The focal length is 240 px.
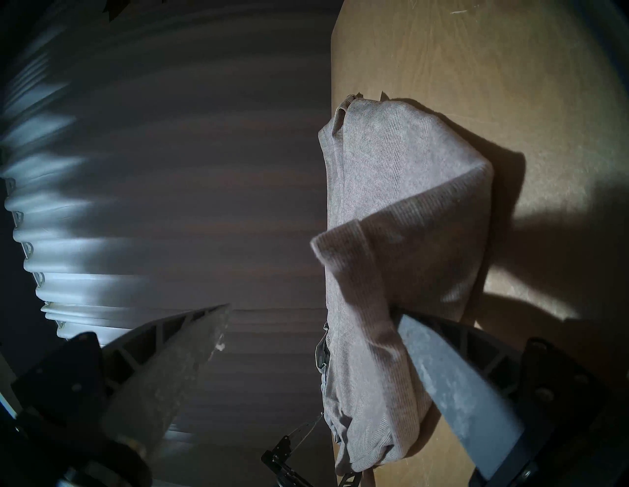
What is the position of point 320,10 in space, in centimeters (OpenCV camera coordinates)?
(3.7, -90.2, 78.6)

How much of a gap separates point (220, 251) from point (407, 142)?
116.9 centimetres

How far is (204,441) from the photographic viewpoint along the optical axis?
6.429ft

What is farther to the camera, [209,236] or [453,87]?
[209,236]

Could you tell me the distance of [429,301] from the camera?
95mm

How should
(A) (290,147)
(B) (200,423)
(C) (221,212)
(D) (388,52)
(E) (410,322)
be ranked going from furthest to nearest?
(B) (200,423), (C) (221,212), (A) (290,147), (D) (388,52), (E) (410,322)

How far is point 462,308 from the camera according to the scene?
10.0 centimetres

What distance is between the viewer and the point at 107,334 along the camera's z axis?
1.395 metres

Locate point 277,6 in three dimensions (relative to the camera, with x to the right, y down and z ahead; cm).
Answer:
(-13.3, -92.2, 77.4)

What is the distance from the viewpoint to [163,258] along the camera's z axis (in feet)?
3.944

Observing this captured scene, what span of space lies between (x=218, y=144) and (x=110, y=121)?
54.1 centimetres

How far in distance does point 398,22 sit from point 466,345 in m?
0.219

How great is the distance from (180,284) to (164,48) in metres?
1.139

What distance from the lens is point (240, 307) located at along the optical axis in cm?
133.3

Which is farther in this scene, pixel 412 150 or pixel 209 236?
pixel 209 236

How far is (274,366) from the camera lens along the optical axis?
5.027ft

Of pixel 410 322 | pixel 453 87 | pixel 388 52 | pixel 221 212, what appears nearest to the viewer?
pixel 410 322

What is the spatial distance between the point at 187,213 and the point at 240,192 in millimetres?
282

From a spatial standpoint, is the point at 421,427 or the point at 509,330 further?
the point at 421,427

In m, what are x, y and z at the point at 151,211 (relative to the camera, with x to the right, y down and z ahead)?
(-0.776, -0.148, 1.099)

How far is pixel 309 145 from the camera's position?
3.283 feet

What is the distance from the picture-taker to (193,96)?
0.900m

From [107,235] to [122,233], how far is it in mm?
104
